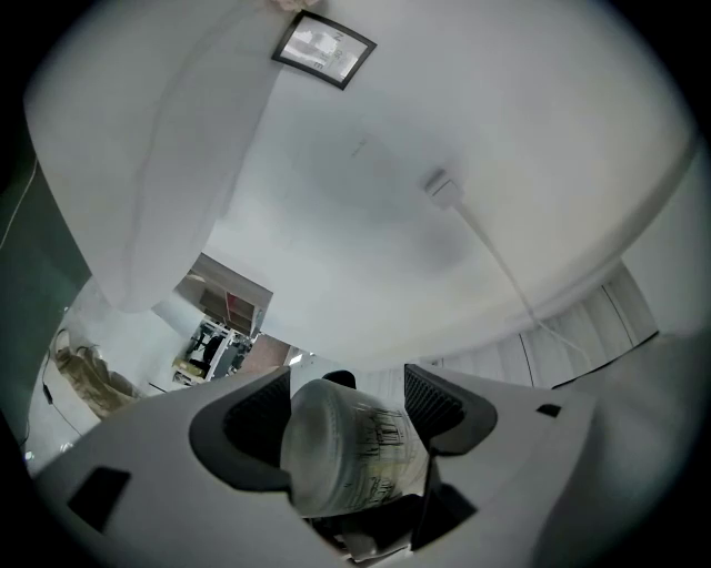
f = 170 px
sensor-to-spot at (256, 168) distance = 454 mm
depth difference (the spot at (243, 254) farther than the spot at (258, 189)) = 278 mm
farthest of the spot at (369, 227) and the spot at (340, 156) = the spot at (369, 227)
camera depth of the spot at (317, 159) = 425 mm
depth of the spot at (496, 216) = 445 mm
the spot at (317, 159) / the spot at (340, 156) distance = 72 mm
